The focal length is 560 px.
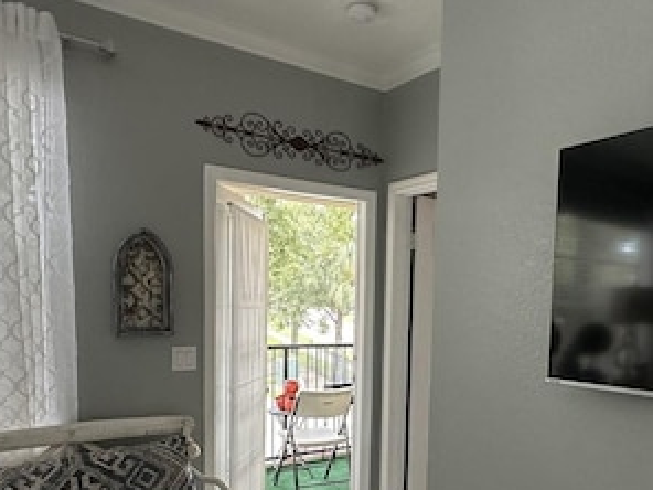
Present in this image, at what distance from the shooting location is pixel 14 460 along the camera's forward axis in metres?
2.14

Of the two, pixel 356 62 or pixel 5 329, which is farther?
pixel 356 62

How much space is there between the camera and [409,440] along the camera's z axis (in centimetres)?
314

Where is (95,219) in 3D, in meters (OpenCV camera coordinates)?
(-0.97, -0.07, 2.51)

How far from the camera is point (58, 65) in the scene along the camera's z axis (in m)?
2.43

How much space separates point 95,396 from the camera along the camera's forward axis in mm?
2433

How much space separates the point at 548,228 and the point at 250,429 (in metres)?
2.32

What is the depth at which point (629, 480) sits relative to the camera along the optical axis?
133 cm

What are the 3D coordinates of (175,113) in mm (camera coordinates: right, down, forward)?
(-672, -552, 2750)

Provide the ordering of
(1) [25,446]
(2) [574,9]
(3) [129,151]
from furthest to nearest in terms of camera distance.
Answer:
1. (3) [129,151]
2. (1) [25,446]
3. (2) [574,9]

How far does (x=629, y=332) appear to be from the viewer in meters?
1.32

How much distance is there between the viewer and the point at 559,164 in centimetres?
161

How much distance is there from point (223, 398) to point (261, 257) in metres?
1.03

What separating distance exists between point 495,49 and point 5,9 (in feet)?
5.94

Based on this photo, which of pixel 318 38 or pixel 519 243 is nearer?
pixel 519 243

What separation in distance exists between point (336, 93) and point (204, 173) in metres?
0.90

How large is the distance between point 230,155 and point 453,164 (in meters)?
1.25

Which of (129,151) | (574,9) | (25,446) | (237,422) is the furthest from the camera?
(237,422)

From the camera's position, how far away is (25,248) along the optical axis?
88.6 inches

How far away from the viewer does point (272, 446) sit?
492 centimetres

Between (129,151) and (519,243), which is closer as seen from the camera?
(519,243)

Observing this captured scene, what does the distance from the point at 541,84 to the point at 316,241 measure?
604cm

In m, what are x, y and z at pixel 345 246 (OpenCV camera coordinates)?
(0.29, 0.10, 7.77)
